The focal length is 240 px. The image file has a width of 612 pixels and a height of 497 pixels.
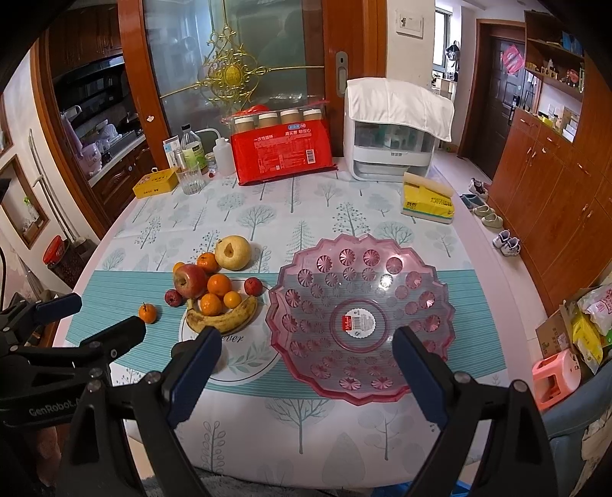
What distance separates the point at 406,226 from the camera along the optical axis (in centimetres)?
51.7

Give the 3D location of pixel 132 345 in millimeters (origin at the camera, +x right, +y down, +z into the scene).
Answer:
(-109, 51, 109)

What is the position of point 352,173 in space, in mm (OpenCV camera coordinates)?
(131, -260, 633)

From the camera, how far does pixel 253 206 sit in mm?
591

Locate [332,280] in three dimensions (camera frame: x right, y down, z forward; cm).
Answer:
(4.4, 3.0, 40.2)

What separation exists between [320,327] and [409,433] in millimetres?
222

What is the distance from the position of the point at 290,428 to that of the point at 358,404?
116 mm

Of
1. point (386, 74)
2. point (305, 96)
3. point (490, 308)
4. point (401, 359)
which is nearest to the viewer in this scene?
point (401, 359)

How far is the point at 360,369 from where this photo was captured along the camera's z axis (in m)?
0.30

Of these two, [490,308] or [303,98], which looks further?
[303,98]

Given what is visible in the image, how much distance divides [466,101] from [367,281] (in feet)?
10.95

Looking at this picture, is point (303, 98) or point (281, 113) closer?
point (281, 113)

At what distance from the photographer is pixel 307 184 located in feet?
2.10

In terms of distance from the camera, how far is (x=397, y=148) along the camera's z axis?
549mm

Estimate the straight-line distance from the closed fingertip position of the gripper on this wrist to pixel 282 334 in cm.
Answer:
18.7

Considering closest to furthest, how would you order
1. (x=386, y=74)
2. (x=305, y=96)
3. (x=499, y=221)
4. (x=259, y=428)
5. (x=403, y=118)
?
(x=259, y=428), (x=403, y=118), (x=386, y=74), (x=305, y=96), (x=499, y=221)

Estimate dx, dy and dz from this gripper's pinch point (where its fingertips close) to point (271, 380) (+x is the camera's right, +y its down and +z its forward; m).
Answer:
(-0.054, 0.140, 0.190)

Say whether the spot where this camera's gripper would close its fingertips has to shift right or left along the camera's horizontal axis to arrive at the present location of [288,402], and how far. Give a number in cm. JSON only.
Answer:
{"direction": "left", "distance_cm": 2.7}

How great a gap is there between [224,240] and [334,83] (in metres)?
0.60

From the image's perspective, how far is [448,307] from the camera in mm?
304

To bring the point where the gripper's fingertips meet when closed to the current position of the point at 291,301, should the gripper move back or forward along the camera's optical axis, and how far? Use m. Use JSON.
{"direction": "forward", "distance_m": 0.225}

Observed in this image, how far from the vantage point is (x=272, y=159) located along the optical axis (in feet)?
2.01

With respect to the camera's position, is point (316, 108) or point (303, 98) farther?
point (303, 98)

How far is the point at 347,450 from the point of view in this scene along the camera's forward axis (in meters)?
0.24

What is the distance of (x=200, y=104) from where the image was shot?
2.088ft

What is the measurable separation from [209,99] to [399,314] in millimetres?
867

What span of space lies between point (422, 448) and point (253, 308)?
0.35 meters
